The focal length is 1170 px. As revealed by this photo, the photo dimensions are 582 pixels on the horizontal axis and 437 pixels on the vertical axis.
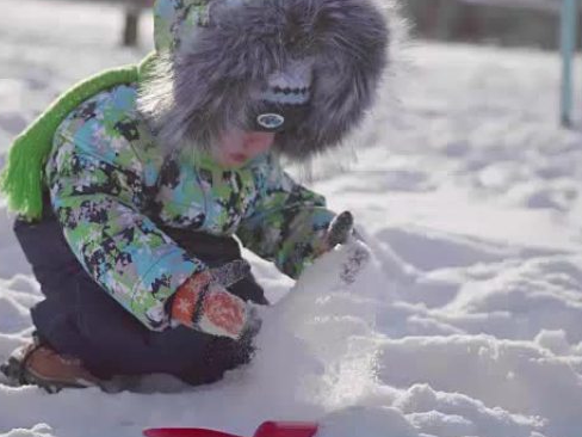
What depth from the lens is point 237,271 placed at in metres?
2.14

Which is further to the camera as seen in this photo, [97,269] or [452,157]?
[452,157]

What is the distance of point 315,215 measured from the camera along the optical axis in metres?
2.39

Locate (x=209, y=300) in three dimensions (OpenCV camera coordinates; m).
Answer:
(-0.14, 0.14, 1.93)

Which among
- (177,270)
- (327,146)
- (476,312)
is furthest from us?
(476,312)

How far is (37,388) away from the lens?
2135 mm

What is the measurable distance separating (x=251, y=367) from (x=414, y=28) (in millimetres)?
769

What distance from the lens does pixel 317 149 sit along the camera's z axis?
91.4 inches

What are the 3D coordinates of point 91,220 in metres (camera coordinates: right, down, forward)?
(-0.35, 0.00, 2.04)

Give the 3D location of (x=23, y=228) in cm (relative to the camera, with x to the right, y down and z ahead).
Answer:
(-53, 2, 230)

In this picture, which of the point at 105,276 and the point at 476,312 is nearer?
the point at 105,276

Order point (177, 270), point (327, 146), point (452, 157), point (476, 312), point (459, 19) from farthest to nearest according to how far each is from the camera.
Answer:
point (459, 19), point (452, 157), point (476, 312), point (327, 146), point (177, 270)

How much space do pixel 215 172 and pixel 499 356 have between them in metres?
0.66

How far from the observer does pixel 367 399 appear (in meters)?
2.08

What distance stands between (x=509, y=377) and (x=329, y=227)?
449 mm

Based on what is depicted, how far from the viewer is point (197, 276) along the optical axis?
77.0 inches

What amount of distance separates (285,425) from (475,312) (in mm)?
1052

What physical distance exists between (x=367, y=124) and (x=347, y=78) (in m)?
0.18

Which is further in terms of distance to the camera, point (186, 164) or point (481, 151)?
point (481, 151)

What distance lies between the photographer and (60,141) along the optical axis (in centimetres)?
215

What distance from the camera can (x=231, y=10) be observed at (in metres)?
2.02

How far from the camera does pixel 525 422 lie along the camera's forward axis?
2077 millimetres

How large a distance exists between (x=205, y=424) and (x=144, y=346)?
0.25m
